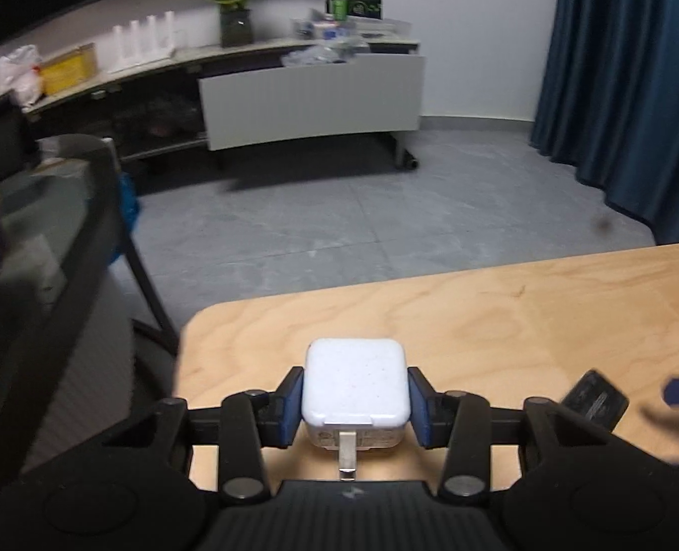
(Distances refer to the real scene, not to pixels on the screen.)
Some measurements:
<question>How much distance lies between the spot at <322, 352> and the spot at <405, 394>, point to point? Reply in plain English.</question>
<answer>distance from the spot at <322, 352> to the spot at <405, 394> is roughly 3.3 cm</answer>
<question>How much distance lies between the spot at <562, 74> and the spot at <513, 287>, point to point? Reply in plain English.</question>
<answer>distance from the spot at <562, 74> to the spot at <513, 287> is roughly 129.4 cm</answer>
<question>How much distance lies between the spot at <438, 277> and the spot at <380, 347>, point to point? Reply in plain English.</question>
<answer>distance from the spot at <438, 277> to the spot at <380, 347> is roughly 11.9 cm</answer>
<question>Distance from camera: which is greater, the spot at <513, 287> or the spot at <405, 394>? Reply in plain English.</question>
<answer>Of the spot at <513, 287> and the spot at <405, 394>, the one with the larger depth is the spot at <513, 287>.</answer>
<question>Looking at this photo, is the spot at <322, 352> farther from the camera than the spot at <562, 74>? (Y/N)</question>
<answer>N</answer>
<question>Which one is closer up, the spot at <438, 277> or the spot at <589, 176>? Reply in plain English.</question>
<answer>Of the spot at <438, 277> and the spot at <589, 176>, the lower depth value goes to the spot at <438, 277>.</answer>
